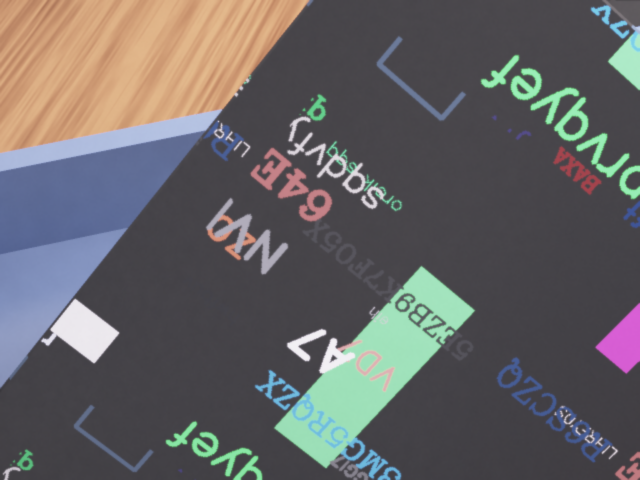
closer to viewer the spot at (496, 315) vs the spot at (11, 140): The spot at (496, 315).
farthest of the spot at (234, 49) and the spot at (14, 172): The spot at (234, 49).
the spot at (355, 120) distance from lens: 210mm.
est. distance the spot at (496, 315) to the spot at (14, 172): 284mm.
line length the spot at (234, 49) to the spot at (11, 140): 154mm.
